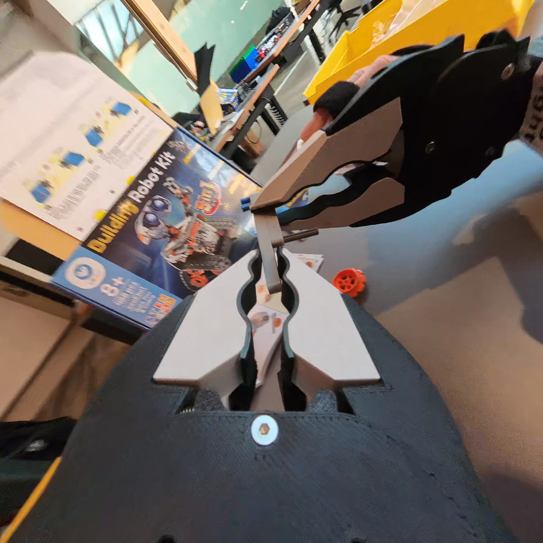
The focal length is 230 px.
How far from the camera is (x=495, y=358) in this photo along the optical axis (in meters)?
0.16

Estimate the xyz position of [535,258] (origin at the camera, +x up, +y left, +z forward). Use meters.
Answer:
(0.010, -0.202, 0.174)

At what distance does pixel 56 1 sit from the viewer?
2750mm

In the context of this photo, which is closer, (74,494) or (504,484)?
(74,494)

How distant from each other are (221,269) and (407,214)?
0.963 ft

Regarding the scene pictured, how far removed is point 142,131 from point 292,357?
1.776 feet

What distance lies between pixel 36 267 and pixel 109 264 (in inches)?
57.47

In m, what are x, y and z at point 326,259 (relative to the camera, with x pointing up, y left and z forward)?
(0.016, -0.076, 0.315)

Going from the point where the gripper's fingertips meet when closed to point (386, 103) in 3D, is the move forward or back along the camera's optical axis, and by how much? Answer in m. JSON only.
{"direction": "back", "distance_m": 0.032}

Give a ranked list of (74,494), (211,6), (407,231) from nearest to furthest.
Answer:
(74,494), (407,231), (211,6)

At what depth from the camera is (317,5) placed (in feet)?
7.25

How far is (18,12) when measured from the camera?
2.95 m

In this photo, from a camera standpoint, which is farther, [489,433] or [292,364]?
[489,433]

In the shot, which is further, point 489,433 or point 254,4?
point 254,4

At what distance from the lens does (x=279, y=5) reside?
4.56 metres

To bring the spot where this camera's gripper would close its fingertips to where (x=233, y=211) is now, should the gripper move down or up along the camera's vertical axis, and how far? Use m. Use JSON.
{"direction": "up", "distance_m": 0.093}

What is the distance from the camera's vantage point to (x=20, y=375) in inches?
183.11

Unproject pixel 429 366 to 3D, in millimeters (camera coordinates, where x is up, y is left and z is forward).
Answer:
(-75, -125, 181)

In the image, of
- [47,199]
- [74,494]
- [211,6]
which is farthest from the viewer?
[211,6]

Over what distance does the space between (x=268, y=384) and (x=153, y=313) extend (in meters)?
0.21

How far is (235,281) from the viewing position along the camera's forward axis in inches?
4.07

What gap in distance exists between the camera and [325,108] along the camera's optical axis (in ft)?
0.47

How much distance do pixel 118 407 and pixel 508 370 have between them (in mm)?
221

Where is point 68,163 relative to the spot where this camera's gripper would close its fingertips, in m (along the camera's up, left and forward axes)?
(0.172, 0.349, 0.241)

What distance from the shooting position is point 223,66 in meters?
4.05

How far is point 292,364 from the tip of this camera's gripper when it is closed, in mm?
93

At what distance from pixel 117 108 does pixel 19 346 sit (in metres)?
6.75
